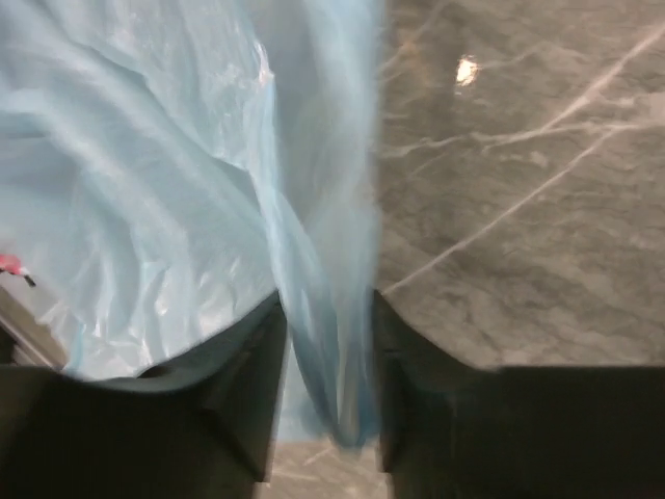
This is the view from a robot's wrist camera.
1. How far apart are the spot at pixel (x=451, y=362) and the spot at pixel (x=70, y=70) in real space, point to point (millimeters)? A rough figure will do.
roughly 296 mm
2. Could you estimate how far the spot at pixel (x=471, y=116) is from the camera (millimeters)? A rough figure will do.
roughly 202 mm
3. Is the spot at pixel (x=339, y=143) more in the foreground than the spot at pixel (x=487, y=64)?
nope
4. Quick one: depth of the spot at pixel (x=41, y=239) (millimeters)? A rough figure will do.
roughly 308 mm
